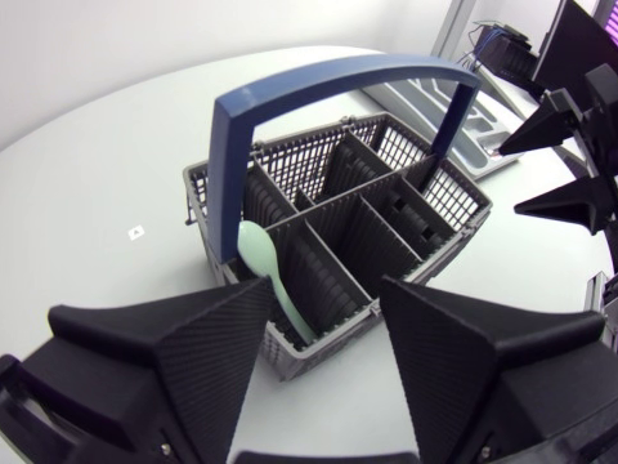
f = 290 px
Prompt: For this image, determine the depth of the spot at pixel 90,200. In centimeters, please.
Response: About 29.5 cm.

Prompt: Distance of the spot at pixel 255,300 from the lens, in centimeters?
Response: Approximately 9.2 cm.

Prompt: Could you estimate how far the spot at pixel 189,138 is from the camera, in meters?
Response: 0.387 m from the camera.

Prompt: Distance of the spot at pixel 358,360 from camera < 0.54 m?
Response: yes

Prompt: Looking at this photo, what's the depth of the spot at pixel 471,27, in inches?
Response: Roughly 42.4 in from the viewpoint.

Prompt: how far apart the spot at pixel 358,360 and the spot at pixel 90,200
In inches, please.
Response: That's roughly 14.2 in.

